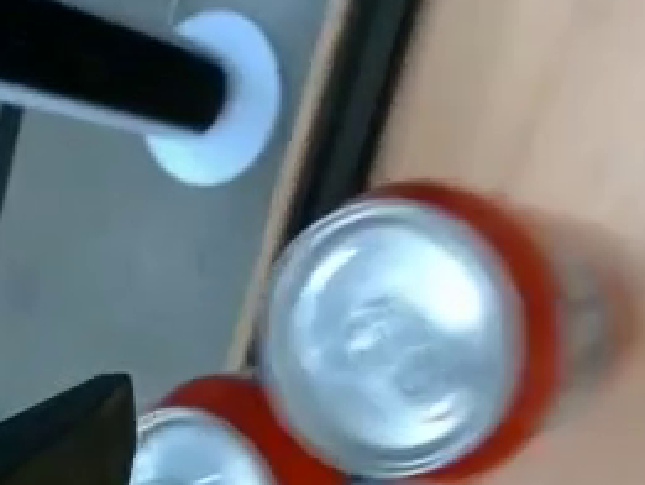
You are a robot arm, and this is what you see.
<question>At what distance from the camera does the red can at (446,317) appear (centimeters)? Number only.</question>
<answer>15</answer>
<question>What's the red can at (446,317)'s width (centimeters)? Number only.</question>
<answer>6</answer>
